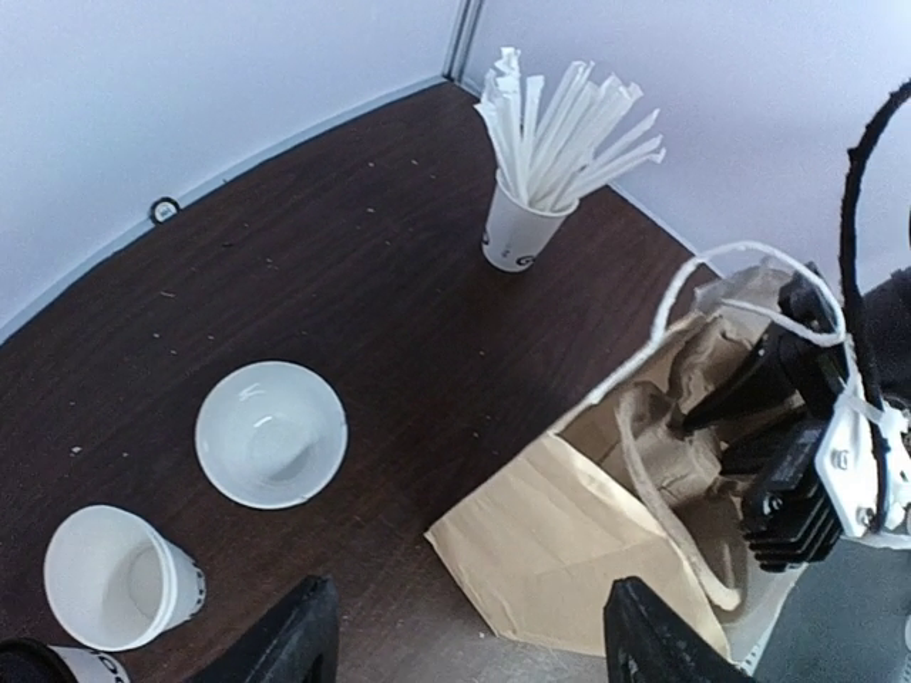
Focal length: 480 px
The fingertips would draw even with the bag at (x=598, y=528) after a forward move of 6.7 centimetres.
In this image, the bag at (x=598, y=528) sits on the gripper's right.
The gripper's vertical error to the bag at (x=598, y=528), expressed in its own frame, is 4.5 centimetres down.
